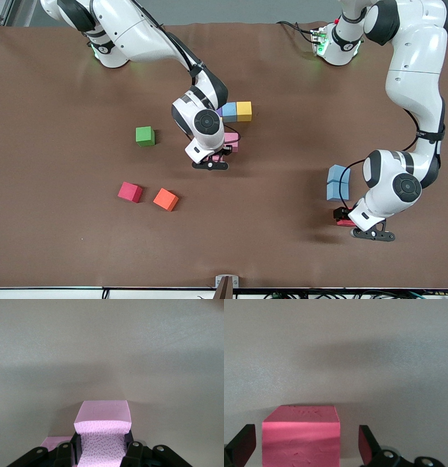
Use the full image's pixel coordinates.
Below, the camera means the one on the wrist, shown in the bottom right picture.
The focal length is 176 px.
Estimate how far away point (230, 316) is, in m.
0.196
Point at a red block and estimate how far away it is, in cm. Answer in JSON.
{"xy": [300, 443], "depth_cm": 13.5}
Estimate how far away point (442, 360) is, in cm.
19.1
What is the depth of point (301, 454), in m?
0.135
